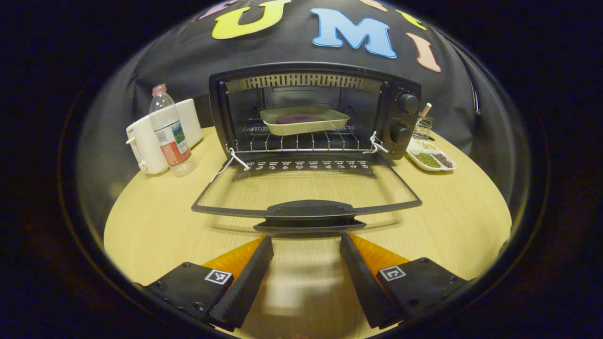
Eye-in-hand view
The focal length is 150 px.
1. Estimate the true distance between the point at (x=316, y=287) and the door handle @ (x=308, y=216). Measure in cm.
About 8.8cm
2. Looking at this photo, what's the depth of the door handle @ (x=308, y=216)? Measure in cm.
About 13.9cm
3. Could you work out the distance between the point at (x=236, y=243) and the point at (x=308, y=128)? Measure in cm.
About 22.6cm
